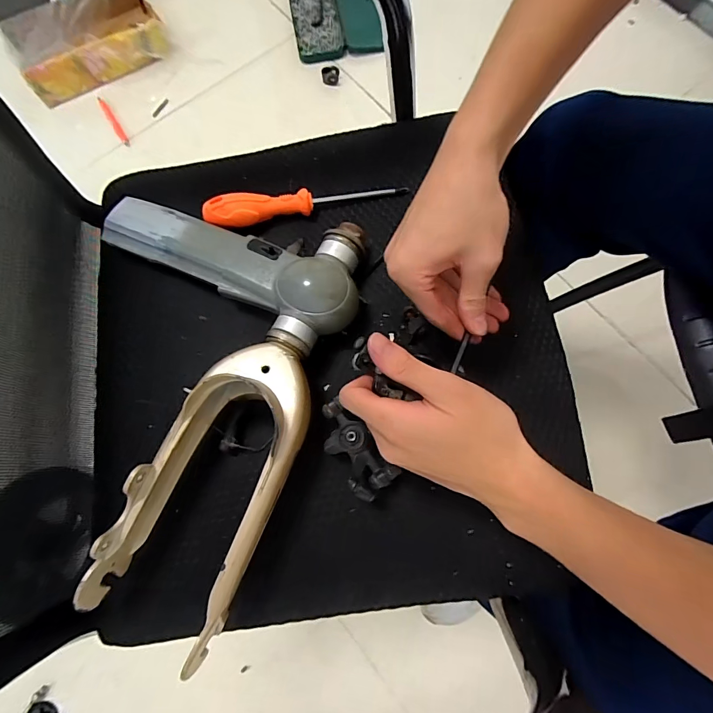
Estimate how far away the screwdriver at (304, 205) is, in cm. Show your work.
Edges: (202, 205), (405, 194)
True size across the view ≈ 20.4 cm
Apparent size = √((405 − 202)² + (205 − 194)²) = 203 px
Focal length ≈ 400 px
Depth = focal length × true size ÷ apparent size = 400 × 20.4 ÷ 203 = 40.2 cm
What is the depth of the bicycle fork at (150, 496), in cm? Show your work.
Edges: (283, 331), (182, 680)
True size across the view ≈ 29.4 cm
Apparent size = √((283 − 182)² + (680 − 331)²) = 363 px
Depth = focal length × true size ÷ apparent size = 400 × 29.4 ÷ 363 = 32.4 cm
